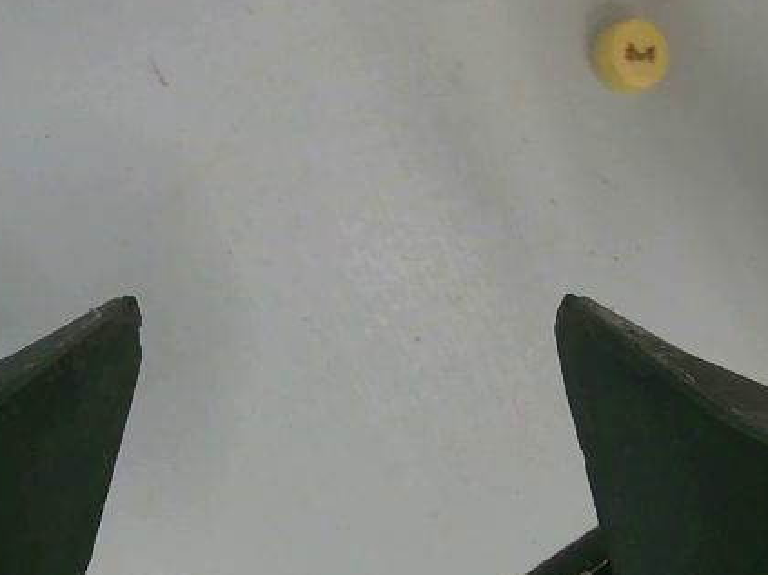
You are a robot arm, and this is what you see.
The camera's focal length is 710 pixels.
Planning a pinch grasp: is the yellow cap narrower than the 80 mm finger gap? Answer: yes
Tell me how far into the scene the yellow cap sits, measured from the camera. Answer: The camera is 298 mm from the yellow cap.
